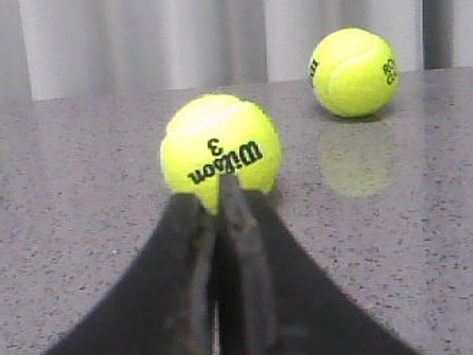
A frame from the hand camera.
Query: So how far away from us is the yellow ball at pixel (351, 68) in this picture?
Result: ~514 mm
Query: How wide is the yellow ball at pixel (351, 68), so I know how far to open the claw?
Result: ~65 mm
